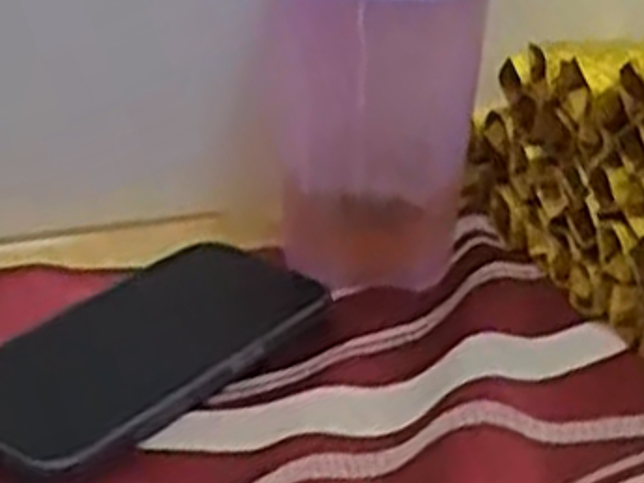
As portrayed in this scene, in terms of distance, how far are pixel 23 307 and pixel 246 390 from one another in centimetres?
9.5

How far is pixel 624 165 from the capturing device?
1.655 feet

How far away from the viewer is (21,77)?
51.0 cm

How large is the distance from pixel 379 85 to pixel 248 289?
0.108 meters

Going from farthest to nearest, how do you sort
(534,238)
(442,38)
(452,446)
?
(534,238) → (442,38) → (452,446)

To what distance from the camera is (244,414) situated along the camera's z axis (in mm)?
460

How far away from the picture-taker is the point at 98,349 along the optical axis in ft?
1.689

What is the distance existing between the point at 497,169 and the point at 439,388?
0.592ft

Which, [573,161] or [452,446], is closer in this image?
[452,446]

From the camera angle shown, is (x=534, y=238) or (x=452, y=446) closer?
(x=452, y=446)

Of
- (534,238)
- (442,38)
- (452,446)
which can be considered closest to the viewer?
(452,446)

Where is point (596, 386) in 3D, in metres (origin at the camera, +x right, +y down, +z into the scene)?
(0.103, 0.055, 0.482)

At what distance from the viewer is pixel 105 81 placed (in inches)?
21.03

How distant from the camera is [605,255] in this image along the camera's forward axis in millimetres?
512

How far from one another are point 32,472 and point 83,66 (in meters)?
0.164

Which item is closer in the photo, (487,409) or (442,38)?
(487,409)

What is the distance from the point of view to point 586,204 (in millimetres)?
522

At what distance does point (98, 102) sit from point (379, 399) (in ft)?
0.589

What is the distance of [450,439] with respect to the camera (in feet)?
1.408

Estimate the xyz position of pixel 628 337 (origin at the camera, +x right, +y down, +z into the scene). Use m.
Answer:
(0.123, 0.039, 0.514)

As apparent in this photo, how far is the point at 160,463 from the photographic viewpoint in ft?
1.423

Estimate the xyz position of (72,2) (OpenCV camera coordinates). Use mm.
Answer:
(-86, -83, 456)

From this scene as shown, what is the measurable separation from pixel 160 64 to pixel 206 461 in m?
0.187
